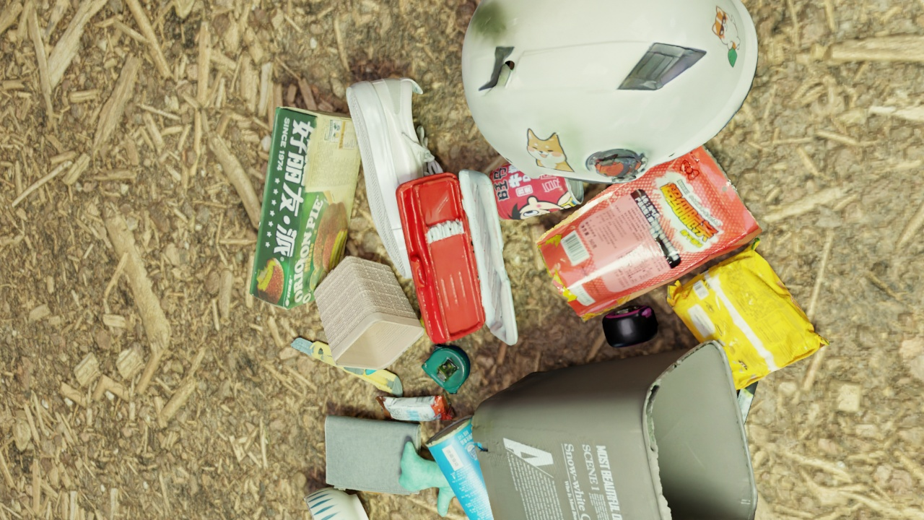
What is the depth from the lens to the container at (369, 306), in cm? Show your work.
Edge pixels: (338, 264), (391, 364)
Physical span parallel to the image plane ≈ 14.0 cm
Span in pixels = √((391 - 338)² + (364 - 264)²) = 113 px
Focal length ≈ 660 px
Depth = focal length · physical span / span in pixels = 660 · 14.0 / 113 = 81.8 cm
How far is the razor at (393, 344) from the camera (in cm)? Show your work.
Edge pixels: (363, 367), (416, 318)
Physical span parallel to the image plane ≈ 9.2 cm
Span in pixels = √((416 - 363)² + (367 - 318)²) = 72 px
Depth = focal length · physical span / span in pixels = 660 · 9.2 / 72 = 84.3 cm
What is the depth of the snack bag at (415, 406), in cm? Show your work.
Edge pixels: (382, 407), (451, 408)
Physical span parallel to the image plane ≈ 9.0 cm
Span in pixels = √((451 - 382)² + (408 - 407)²) = 69 px
Depth = focal length · physical span / span in pixels = 660 · 9.0 / 69 = 86.1 cm
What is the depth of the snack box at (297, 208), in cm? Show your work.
Edge pixels: (320, 112), (291, 308)
Physical span parallel to the image plane ≈ 24.9 cm
Span in pixels = √((320 - 291)² + (308 - 112)²) = 198 px
Depth = focal length · physical span / span in pixels = 660 · 24.9 / 198 = 83.0 cm
